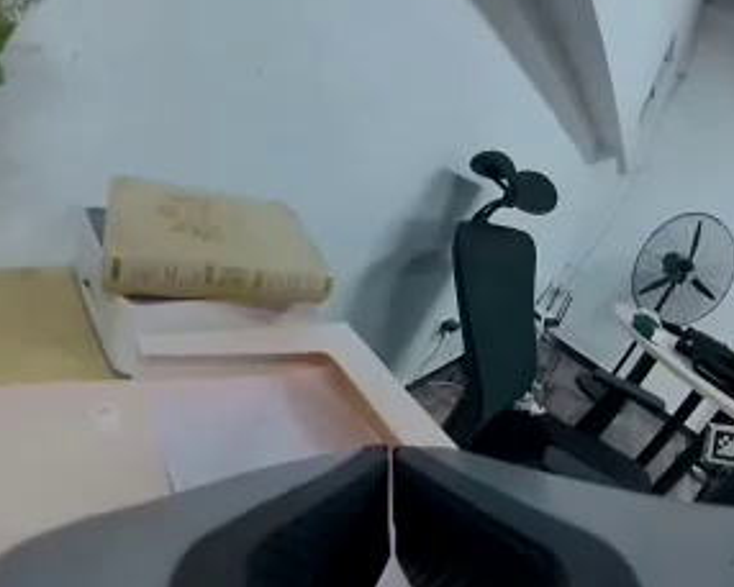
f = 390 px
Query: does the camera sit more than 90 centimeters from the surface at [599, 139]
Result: Yes.
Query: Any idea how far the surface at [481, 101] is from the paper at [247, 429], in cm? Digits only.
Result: 91.1
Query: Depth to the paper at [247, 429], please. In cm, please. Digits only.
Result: 37.4
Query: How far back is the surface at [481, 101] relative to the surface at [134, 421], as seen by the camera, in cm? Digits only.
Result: 56.4
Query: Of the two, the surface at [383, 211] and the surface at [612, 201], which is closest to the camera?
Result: surface at [383, 211]
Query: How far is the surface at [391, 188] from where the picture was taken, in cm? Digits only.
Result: 84.1
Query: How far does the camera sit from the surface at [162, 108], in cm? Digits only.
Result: 42.3
